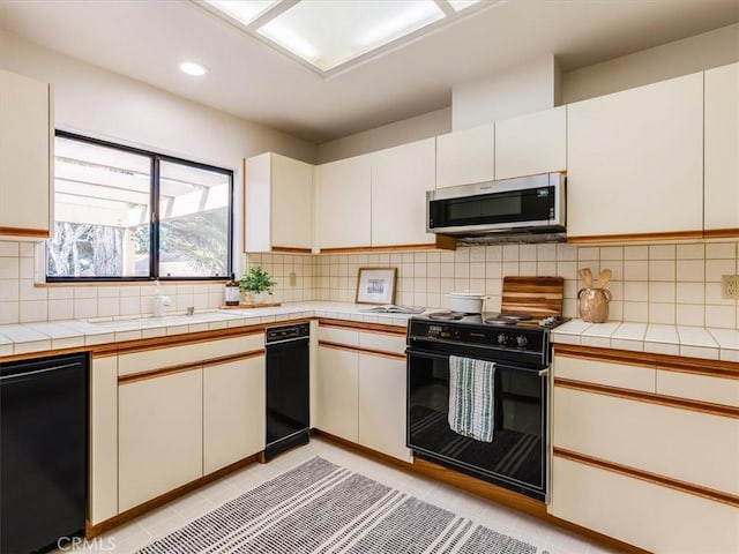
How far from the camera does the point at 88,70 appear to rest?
2.23 meters

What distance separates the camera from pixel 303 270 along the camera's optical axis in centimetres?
351

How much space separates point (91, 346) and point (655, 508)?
245cm

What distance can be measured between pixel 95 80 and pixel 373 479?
2.81 m

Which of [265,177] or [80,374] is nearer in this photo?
[80,374]

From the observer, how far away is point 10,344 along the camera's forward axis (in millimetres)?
1492

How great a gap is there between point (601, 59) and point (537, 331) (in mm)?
1610

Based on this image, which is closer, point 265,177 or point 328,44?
point 328,44

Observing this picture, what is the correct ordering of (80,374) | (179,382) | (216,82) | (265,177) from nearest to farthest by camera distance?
(80,374) → (179,382) → (216,82) → (265,177)

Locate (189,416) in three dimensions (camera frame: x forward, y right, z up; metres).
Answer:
(2.06, -0.94, -0.73)

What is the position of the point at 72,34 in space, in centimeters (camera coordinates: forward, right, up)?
(195, -148, 121)

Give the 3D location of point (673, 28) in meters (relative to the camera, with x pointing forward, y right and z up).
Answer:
(1.92, 1.49, 1.22)

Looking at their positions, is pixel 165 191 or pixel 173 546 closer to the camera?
pixel 173 546

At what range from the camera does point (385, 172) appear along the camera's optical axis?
2.76 metres

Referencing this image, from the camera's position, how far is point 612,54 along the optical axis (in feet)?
7.06

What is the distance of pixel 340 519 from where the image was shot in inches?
75.2

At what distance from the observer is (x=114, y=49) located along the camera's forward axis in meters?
2.08

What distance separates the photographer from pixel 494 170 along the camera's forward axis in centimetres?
225

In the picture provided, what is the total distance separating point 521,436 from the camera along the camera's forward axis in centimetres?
189

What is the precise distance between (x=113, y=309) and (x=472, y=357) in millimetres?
2109

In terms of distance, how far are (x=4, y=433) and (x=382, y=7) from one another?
240cm

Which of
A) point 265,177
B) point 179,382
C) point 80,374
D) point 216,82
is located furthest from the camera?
point 265,177

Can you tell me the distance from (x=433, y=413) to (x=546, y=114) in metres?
1.72
